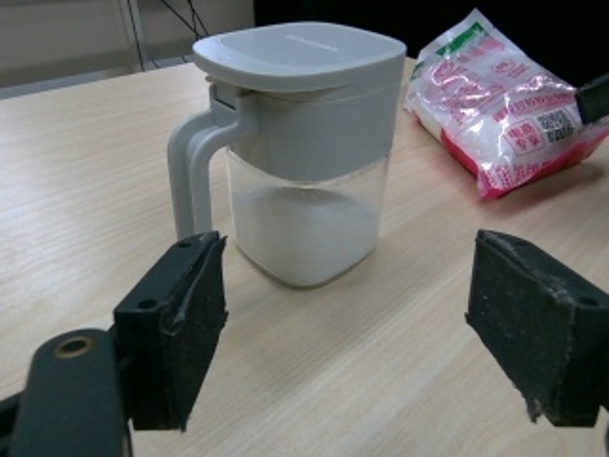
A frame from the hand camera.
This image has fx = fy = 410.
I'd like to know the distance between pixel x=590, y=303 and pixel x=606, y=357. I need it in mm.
Approx. 9 mm
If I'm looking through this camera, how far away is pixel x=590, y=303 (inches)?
Approx. 2.6 in
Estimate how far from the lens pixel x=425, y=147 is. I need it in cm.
Approx. 35.7 cm
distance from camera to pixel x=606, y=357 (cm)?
Approx. 6.5 cm
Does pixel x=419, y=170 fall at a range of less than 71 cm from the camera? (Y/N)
Y
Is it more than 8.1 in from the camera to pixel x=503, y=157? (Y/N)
Y
